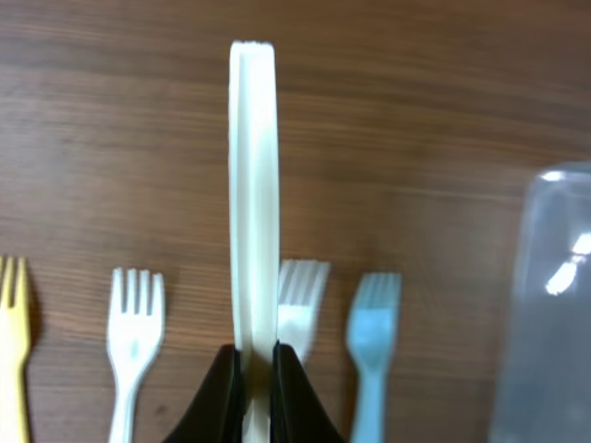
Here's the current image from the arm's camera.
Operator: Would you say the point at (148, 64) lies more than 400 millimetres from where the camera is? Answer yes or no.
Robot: no
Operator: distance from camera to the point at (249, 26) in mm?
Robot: around 198 millimetres
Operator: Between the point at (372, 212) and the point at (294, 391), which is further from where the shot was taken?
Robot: the point at (372, 212)
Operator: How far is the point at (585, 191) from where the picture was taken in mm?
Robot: around 249 millimetres
